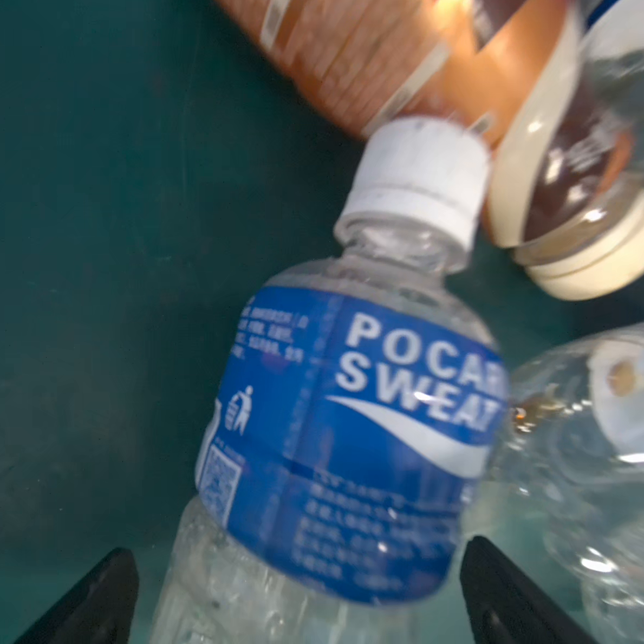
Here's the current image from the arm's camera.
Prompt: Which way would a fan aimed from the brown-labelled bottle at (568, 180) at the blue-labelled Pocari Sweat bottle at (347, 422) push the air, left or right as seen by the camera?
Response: Left

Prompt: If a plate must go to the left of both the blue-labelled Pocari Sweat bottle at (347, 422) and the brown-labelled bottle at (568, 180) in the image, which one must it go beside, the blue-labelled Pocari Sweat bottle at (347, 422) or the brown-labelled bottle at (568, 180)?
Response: The blue-labelled Pocari Sweat bottle

